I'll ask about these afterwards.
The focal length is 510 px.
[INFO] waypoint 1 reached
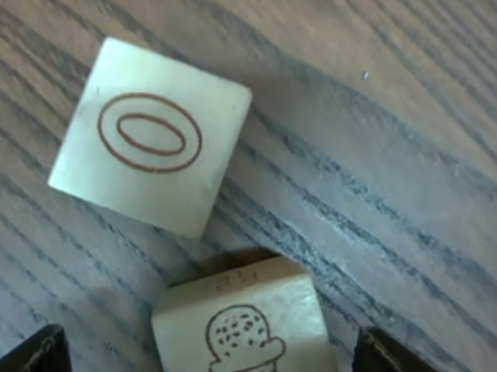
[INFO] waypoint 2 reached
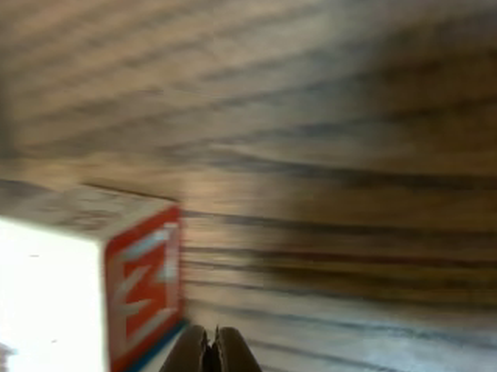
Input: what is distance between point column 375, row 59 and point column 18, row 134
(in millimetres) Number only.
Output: 95
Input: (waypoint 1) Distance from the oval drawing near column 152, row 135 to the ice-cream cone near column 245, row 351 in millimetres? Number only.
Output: 42
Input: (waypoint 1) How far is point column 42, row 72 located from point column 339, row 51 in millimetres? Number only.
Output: 73
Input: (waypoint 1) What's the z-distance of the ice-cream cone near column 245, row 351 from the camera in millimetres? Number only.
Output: 90
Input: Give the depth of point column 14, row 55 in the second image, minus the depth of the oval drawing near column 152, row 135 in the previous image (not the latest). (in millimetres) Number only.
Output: 35
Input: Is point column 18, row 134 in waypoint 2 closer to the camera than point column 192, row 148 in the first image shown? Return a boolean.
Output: false
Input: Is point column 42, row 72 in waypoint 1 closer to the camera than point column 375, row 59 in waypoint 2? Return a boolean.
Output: false
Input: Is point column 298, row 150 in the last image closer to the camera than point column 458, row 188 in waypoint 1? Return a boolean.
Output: true
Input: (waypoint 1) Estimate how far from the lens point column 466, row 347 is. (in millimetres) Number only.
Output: 125
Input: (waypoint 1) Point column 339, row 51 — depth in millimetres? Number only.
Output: 126
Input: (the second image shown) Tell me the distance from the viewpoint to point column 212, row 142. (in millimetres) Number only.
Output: 109
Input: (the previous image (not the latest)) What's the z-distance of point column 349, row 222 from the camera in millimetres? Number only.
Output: 124
